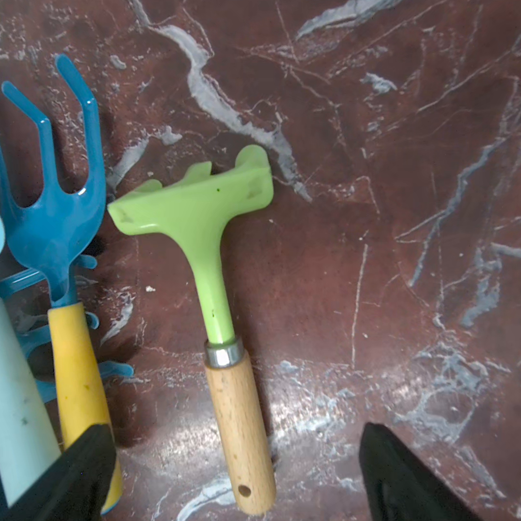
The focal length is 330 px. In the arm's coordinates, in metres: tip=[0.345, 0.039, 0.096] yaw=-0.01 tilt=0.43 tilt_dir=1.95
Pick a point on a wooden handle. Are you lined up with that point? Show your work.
Wooden handle: pixel (231, 383)
Where the gripper would land: (263, 343)
Offset right in the picture ≈ -0.012 m
Offset up in the picture ≈ -0.010 m
Picture right, in the arm's axes = (cos(yaw), sin(yaw)) = (cos(-0.01), sin(-0.01)) = (1.000, -0.010)
Picture up, in the arm's axes = (-sin(yaw), cos(yaw)) = (0.010, 1.000)
Move = offset right × picture right + offset up × picture up = -0.012 × (1.000, -0.010) + (-0.010) × (0.010, 1.000) = (-0.012, -0.010) m
Target = tip + move = (0.345, 0.039) + (-0.012, -0.010) = (0.333, 0.029) m
Distance to move = √((-0.012)² + (-0.010)²) = 0.016 m
Lined up (within 0.02 m)? 0.016 < 0.02, so yes
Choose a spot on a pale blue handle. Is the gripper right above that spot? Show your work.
Pale blue handle: pixel (25, 447)
Where the gripper would land: (263, 343)
Offset right in the picture ≈ -0.109 m
Offset up in the picture ≈ -0.039 m
Picture right, in the arm's axes = (cos(yaw), sin(yaw)) = (cos(-0.01), sin(-0.01)) = (1.000, -0.010)
Picture up, in the arm's axes = (-sin(yaw), cos(yaw)) = (0.010, 1.000)
Move = offset right × picture right + offset up × picture up = -0.109 × (1.000, -0.010) + (-0.039) × (0.010, 1.000) = (-0.109, -0.038) m
Target = tip + move = (0.345, 0.039) + (-0.109, -0.038) = (0.236, 0.001) m
Distance to move = √((-0.109)² + (-0.038)²) = 0.115 m
Lined up (within 0.02 m)? 0.115 ≥ 0.02, so no
